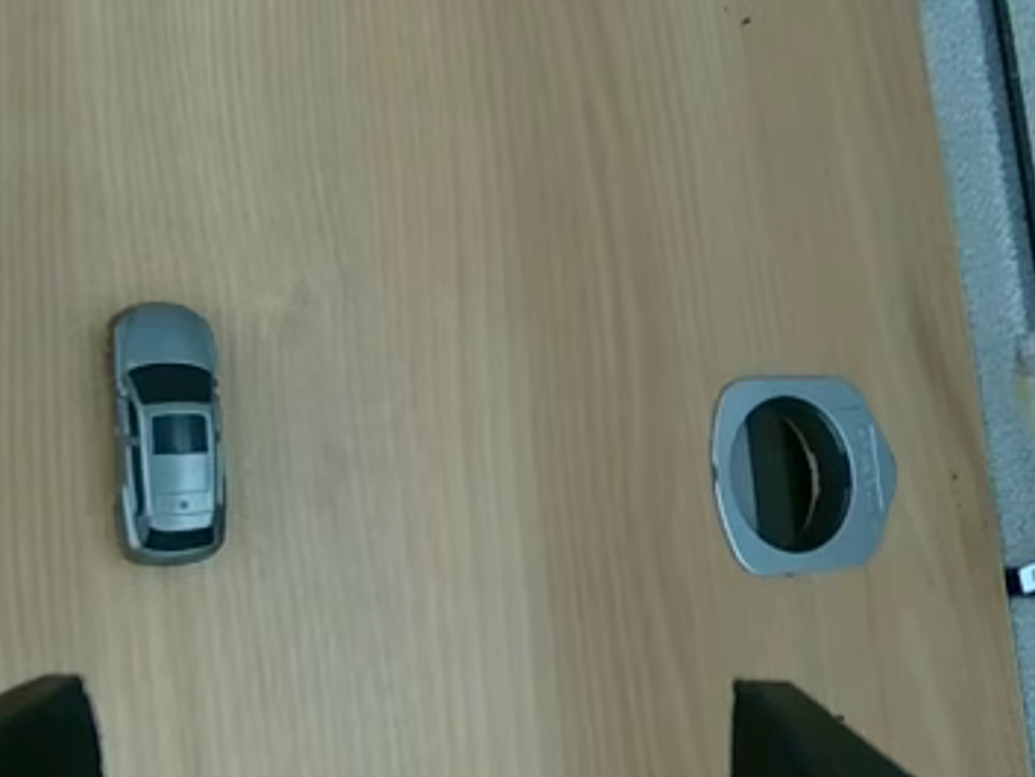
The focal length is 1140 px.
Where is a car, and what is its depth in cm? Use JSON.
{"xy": [168, 429], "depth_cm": 28.7}
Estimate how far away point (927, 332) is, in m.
0.45
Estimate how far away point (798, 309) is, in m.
0.42
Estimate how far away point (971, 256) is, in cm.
46.4
